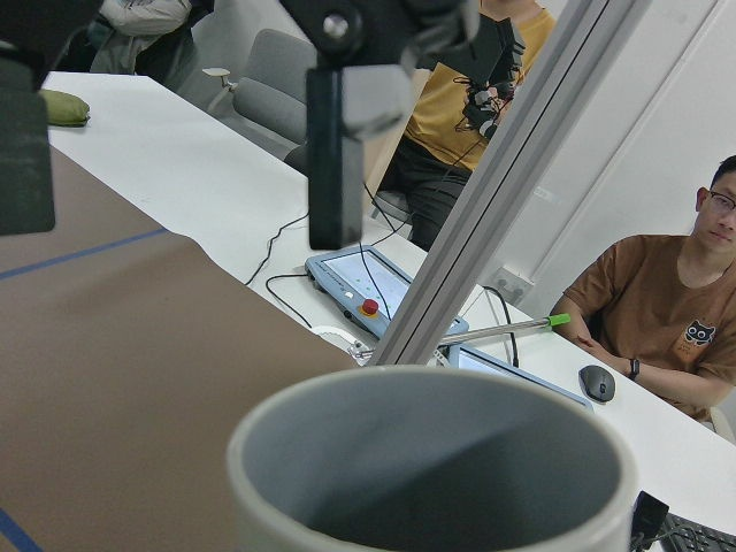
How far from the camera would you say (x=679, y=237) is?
1493 mm

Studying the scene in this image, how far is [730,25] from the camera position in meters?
1.937

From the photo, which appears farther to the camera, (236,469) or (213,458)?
(213,458)

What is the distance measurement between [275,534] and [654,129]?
7.990 feet

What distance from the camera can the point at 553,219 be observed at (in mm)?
2411

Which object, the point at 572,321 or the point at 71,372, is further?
the point at 572,321

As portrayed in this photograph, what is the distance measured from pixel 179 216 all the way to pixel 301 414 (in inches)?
38.63

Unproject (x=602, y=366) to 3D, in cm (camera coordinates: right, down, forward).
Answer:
(54.1, 21.4, 122.9)

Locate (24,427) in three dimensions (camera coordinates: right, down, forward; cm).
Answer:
(-29.7, 13.2, 45.7)

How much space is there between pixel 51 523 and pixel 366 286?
0.705 m

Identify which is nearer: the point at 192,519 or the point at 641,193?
the point at 192,519

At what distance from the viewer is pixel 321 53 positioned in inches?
9.56

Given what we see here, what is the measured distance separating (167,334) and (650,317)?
1.335 m

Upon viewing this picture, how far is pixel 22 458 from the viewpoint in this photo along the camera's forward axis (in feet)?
1.424

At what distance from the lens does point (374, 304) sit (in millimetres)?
964

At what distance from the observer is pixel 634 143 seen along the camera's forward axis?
2186 millimetres

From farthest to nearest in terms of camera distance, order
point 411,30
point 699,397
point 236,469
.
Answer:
point 699,397
point 411,30
point 236,469

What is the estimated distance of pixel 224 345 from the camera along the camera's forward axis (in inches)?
25.12

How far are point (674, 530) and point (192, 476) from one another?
76.4 centimetres

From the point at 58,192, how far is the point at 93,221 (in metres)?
0.077

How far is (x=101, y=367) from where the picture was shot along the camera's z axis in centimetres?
54.1

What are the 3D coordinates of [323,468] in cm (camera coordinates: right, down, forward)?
(-1.2, 5.2, 14.3)

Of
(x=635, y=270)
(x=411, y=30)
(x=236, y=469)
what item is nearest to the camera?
(x=236, y=469)
